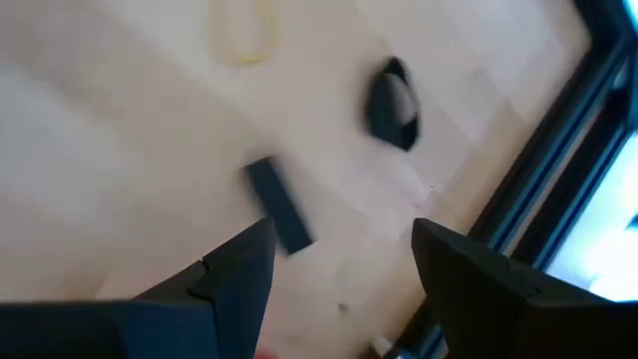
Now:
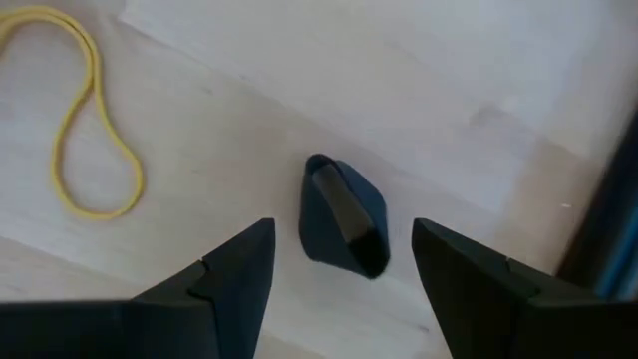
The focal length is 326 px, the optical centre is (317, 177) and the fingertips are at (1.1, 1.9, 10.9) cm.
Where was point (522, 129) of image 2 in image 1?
[496, 89]
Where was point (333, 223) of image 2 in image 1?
[390, 110]
